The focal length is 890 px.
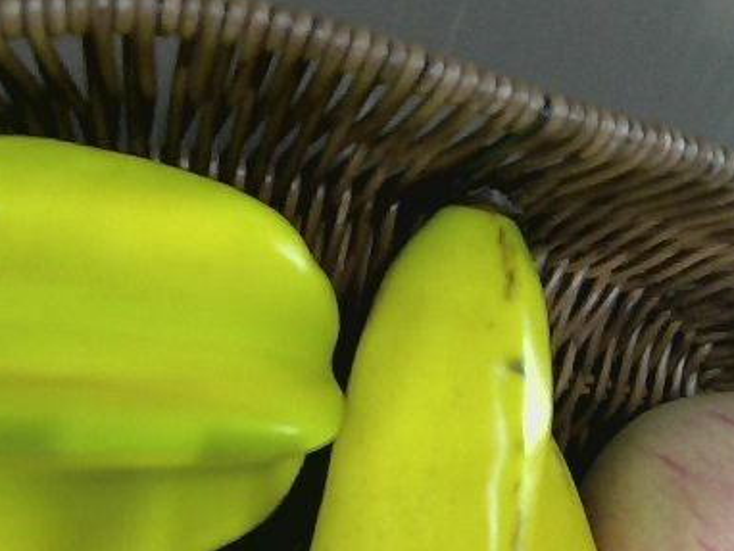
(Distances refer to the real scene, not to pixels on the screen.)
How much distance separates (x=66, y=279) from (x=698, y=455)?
123 millimetres

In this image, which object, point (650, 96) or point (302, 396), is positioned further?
point (650, 96)

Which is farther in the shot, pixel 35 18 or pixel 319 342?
pixel 319 342

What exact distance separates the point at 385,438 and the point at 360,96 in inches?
2.27

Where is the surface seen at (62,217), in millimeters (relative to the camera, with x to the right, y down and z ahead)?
(-44, -8, 126)

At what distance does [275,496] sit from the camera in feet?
0.502

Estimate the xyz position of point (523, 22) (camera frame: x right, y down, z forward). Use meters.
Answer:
(0.033, -0.054, 0.188)

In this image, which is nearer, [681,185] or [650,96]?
[681,185]

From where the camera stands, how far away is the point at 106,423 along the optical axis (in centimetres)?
12.6

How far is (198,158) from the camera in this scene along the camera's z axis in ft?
0.543

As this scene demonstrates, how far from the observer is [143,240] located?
13.1 centimetres

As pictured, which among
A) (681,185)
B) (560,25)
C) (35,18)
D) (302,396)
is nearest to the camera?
(35,18)

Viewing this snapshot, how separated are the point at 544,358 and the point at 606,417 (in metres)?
0.074

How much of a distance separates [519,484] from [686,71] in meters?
0.108

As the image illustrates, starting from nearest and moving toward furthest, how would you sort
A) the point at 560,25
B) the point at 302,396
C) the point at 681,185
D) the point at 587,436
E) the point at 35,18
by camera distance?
1. the point at 35,18
2. the point at 302,396
3. the point at 681,185
4. the point at 560,25
5. the point at 587,436

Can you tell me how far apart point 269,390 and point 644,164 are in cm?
7.7

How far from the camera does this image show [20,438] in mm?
122

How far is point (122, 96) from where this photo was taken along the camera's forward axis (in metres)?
0.147

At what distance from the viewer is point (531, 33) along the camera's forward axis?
18.9 centimetres

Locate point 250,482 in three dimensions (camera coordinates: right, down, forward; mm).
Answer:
(-19, 34, 146)

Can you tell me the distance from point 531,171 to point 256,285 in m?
0.060

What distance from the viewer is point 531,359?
0.155 meters

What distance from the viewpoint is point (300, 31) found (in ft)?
0.433
